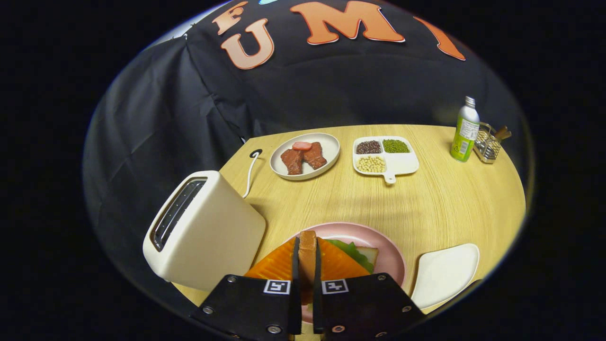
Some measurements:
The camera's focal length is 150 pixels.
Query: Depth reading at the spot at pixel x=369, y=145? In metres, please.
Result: 0.40 metres.
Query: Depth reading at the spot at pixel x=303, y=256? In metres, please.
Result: 0.10 metres.
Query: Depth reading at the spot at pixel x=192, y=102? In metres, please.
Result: 0.58 metres.
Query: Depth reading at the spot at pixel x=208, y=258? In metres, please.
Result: 0.14 metres.
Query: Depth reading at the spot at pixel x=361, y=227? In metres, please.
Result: 0.21 metres.
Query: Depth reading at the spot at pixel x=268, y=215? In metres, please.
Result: 0.32 metres.
